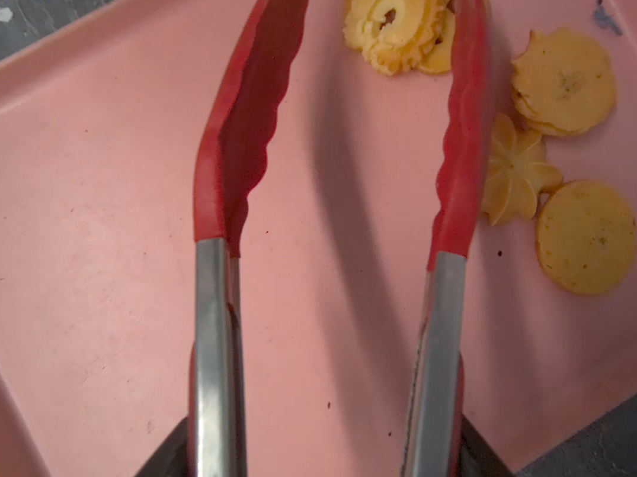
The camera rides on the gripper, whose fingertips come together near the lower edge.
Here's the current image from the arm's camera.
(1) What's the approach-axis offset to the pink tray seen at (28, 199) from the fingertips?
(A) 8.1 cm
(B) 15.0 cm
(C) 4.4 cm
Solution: (A)
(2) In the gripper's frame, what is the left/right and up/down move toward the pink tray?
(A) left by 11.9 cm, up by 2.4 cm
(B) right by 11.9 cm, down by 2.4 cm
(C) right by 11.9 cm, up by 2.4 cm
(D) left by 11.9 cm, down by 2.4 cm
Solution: (A)
